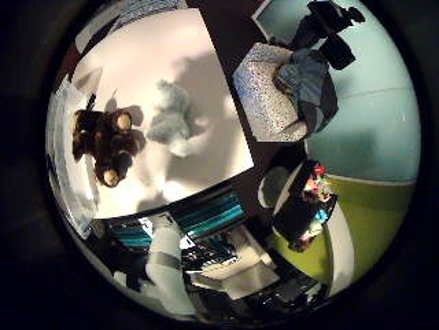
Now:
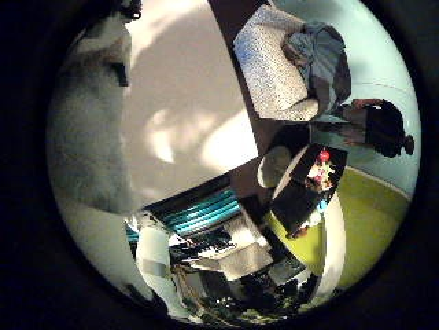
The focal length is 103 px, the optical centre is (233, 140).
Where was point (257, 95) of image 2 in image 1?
[253, 122]
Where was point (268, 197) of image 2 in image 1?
[269, 217]
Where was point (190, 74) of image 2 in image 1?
[210, 114]
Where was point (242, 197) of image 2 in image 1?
[244, 218]
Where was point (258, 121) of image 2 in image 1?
[256, 144]
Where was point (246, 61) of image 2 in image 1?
[243, 94]
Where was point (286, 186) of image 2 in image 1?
[285, 202]
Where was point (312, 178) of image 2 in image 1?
[309, 191]
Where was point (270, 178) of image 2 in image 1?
[271, 198]
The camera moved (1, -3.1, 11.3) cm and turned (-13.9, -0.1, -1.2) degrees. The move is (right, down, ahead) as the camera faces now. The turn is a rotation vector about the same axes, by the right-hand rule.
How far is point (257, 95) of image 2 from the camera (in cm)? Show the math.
Match in image 1: (253, 122)
Lens distortion: small
Corrected for the turn = (253, 122) rotated by (13.9, 0.1, 1.2) degrees = (255, 95)
Disparity in x = 255 - 257 = -2 px, too small to triangulate
Estimated depth ~ 86.7 cm
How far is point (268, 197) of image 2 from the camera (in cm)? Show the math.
Match in image 1: (269, 217)
Lens distortion: too large to triangulate
Estimated depth ~ 148.6 cm
